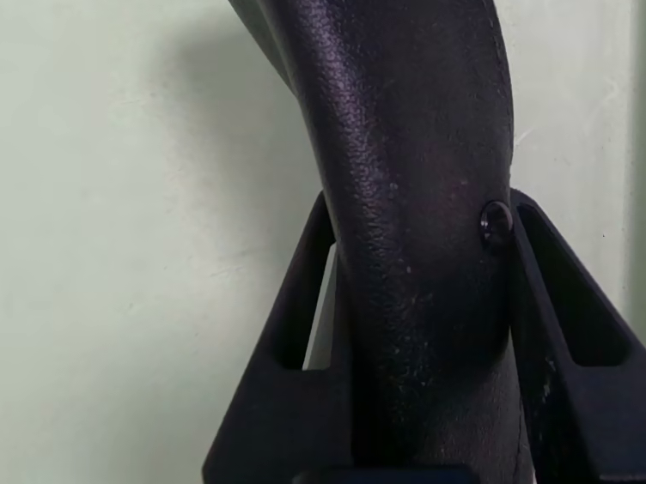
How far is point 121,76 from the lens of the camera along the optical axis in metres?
0.181

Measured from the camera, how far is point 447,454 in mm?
87

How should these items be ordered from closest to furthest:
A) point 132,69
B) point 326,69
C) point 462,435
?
point 326,69, point 462,435, point 132,69

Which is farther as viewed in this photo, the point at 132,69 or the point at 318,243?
the point at 132,69

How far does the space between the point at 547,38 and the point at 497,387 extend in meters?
0.113

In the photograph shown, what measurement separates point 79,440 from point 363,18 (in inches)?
6.82

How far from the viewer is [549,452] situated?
72 mm

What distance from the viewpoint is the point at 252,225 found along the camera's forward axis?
17.6 cm

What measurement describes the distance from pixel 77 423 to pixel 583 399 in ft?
0.557

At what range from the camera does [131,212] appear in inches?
7.19

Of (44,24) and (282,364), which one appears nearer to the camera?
(282,364)

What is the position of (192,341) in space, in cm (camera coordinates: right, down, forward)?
(-4.0, 3.1, 18.1)

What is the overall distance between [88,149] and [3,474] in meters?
0.110

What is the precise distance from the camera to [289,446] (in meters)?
0.065

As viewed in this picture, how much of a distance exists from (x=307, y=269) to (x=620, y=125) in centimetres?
11.8

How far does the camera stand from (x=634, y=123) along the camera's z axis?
15.5cm

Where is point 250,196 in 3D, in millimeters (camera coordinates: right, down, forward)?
(-22, -14, 176)

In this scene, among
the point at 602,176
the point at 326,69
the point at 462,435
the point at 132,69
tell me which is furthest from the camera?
the point at 132,69

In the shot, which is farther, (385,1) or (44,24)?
(44,24)

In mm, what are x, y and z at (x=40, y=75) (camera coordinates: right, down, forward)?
(-90, -54, 186)

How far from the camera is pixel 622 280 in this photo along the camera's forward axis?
6.22 inches

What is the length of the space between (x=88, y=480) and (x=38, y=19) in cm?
15.0

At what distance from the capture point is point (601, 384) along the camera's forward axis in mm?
68
